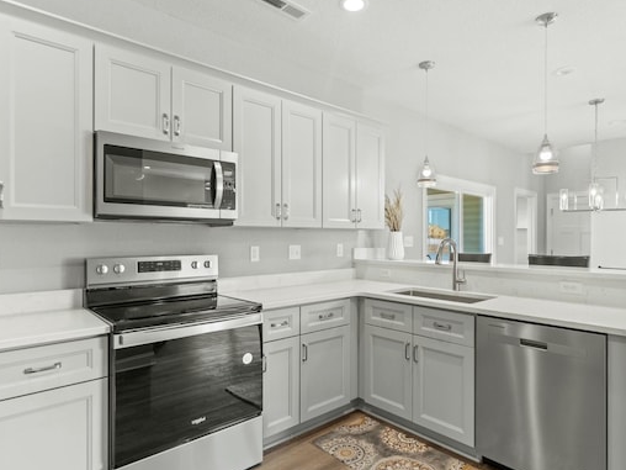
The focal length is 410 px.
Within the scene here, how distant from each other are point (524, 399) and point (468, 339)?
399 millimetres

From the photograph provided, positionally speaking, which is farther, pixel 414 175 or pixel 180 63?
pixel 414 175

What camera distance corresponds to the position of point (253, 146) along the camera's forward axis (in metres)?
2.81

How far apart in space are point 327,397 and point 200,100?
205cm

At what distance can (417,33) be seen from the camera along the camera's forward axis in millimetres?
2908

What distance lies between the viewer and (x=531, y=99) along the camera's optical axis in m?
4.25

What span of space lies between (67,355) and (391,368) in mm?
1844

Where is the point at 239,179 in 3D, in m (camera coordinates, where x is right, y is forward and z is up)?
(-0.47, 2.73, 0.36)

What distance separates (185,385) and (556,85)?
4062 mm

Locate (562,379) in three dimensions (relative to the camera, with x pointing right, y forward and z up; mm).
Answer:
(1185, 1866, -685)

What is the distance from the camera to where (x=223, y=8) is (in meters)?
2.68

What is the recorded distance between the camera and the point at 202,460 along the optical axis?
6.89 ft

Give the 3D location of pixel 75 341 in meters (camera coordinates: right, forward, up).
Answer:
(-0.99, 1.79, -0.45)

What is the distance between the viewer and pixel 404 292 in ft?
10.2

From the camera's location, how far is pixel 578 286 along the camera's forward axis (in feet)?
7.73

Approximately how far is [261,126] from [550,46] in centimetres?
224

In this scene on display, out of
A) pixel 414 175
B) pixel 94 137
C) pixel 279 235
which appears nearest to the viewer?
pixel 94 137

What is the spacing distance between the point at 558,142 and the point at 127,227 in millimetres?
6191

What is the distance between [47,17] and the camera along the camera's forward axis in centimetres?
203

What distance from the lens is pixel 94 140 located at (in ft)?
7.06

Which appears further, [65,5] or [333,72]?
[333,72]

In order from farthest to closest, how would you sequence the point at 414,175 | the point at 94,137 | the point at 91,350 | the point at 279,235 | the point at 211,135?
the point at 414,175
the point at 279,235
the point at 211,135
the point at 94,137
the point at 91,350

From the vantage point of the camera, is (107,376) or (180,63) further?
(180,63)
